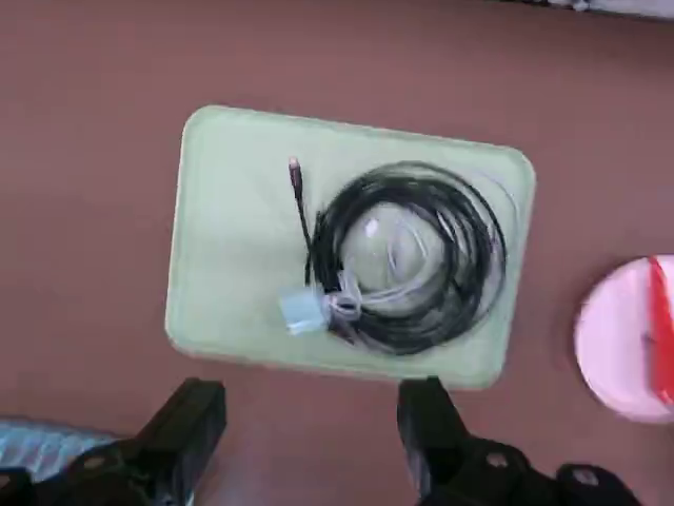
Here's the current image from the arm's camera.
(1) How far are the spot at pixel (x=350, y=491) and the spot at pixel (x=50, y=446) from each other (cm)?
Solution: About 33.2 cm.
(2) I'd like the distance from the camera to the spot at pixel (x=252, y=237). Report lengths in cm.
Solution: About 44.6 cm.
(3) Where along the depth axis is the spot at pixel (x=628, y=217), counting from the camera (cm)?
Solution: About 45.1 cm.
